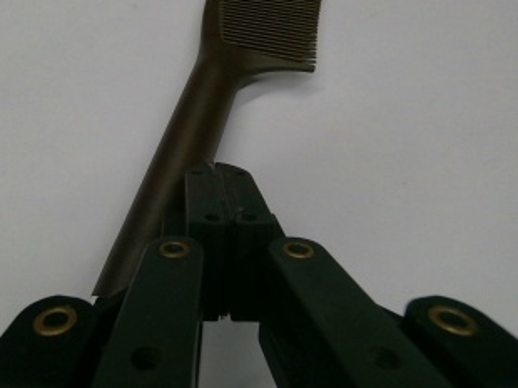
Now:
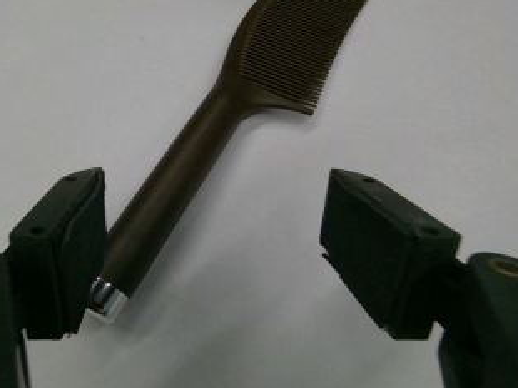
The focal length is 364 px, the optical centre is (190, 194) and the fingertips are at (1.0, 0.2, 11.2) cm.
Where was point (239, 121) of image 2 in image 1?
[236, 90]
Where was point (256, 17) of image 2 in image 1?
out of view
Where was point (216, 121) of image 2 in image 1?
[213, 92]
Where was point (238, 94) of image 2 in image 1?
[228, 62]
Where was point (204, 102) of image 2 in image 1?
[192, 78]
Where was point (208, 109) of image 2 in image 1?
[201, 82]
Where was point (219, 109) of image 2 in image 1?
[214, 79]
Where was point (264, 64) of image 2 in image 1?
[247, 28]
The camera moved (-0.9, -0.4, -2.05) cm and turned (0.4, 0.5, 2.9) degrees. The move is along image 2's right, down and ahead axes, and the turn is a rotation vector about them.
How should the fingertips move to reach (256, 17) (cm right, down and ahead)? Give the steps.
Match in image 1: out of view, so can't triangulate
Depth by eye ≈ 18.5 cm
Right of the camera = (x − centre x) × depth / focal length = (256 − 190) × 18.5 / 364 = 3.4 cm
Down from the camera = (y − centre y) × depth / focal length = (17 − 194) × 18.5 / 364 = -9.0 cm
Offset = (right, down, depth) − fingertips = (3.4, -9.0, 18.5) − (1.0, 0.2, 11.2) = (2.4, -9.2, 7.3) cm
Between the fingers? no
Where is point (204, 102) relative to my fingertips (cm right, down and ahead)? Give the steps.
Match in image 1: (192, 78)
Lens distortion: small
Without the rotation = (192, 78) rotated by (-0.4, -0.5, -2.9) degrees = (183, 81)
Parallax in x = 183 − 204 = -21 px
Pixels from centre = 183 − 190 = -7 px
Depth = (focal length × move right − pixels from centre × move ahead) / parallax = (364 × (-0.9) − (-7) × (-2.05)) / (-21) = (-327.6 − 14.35) / (-21) = -341.95 / (-21) = 16.3 cm
Right of the camera = (x − centre x) × depth / focal length = (204 − 190) × 16.3 / 364 = 0.6 cm
Down from the camera = (y − centre y) × depth / focal length = (102 − 194) × 16.3 / 364 = -4.1 cm
Offset = (right, down, depth) − fingertips = (0.6, -4.1, 16.3) − (1.0, 0.2, 11.2) = (-0.4, -4.3, 5.1) cm
Between the fingers? no
